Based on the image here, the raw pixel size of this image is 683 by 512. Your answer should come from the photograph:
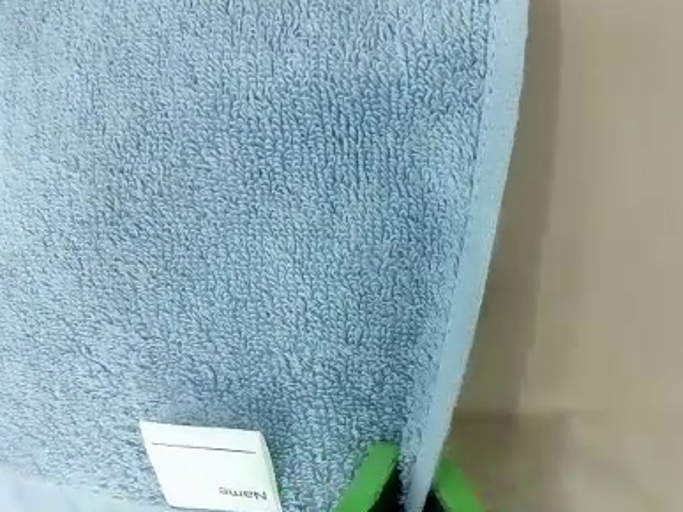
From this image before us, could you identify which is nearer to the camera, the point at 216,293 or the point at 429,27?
the point at 429,27

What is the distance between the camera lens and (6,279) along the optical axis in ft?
0.506

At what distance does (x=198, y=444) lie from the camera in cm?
15.7

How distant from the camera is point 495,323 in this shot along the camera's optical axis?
0.453 feet

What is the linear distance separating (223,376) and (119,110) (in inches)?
2.64

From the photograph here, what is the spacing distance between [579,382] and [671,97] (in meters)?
0.068

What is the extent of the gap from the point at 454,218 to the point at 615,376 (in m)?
0.053

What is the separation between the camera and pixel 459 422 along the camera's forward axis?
146 mm

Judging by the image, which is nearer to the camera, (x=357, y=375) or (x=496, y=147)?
(x=496, y=147)

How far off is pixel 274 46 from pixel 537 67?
54mm

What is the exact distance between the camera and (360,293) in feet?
0.461

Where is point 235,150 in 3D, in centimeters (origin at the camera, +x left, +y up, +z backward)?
(2.3, 2.3, -13.6)

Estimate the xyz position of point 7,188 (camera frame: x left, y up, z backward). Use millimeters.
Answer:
(85, 18, -147)

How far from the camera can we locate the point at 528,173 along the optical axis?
128 mm

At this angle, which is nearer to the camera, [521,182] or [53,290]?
[521,182]

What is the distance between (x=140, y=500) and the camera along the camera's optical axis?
16.6 centimetres

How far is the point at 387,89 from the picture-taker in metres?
0.128

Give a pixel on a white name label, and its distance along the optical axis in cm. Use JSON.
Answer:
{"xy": [209, 468], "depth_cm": 15.9}
